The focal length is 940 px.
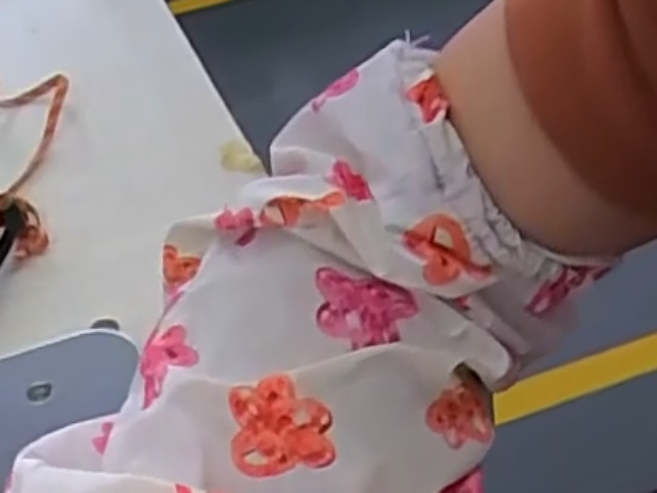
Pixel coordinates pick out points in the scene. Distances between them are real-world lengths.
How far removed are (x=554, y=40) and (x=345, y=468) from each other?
12.5 cm

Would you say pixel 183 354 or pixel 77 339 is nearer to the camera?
pixel 183 354

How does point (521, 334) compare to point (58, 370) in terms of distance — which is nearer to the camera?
point (521, 334)

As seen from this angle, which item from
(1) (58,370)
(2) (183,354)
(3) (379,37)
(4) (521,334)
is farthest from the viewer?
(3) (379,37)

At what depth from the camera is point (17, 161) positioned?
46.5cm

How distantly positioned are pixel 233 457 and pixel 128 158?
233 mm

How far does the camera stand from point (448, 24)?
2.622 metres

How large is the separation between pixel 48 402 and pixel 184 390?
10.5cm

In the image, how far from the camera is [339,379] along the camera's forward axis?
0.862 feet

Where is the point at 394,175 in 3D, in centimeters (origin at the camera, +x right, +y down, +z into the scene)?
(1.8, -2.0, 26.8)

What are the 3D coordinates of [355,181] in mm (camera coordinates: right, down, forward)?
(8, -19, 283)

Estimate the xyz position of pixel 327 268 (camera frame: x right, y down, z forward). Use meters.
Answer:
(0.000, 0.006, 0.280)

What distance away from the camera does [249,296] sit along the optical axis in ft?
0.896

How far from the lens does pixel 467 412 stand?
0.983ft

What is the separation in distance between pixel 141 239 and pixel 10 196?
60 millimetres

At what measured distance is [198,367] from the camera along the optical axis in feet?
0.864

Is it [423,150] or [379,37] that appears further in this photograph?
[379,37]

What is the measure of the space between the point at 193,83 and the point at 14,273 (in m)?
0.164

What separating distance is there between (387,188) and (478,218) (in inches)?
1.05

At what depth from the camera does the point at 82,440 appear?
29.3cm

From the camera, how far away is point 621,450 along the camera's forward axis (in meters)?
0.504

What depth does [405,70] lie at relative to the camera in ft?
0.950

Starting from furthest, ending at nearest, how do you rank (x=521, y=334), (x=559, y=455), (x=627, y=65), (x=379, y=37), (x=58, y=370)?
(x=379, y=37), (x=559, y=455), (x=58, y=370), (x=521, y=334), (x=627, y=65)
